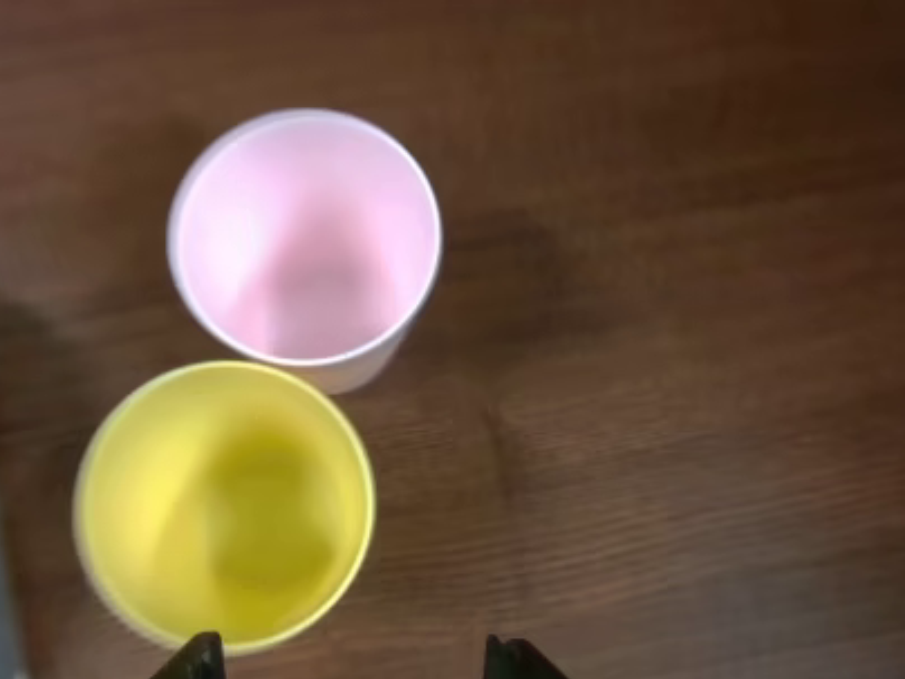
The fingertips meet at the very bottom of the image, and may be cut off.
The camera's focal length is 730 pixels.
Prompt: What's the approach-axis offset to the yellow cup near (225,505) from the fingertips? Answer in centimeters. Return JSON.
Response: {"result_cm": 15.7}

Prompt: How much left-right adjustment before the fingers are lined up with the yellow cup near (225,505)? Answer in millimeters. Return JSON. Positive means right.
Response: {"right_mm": -56}

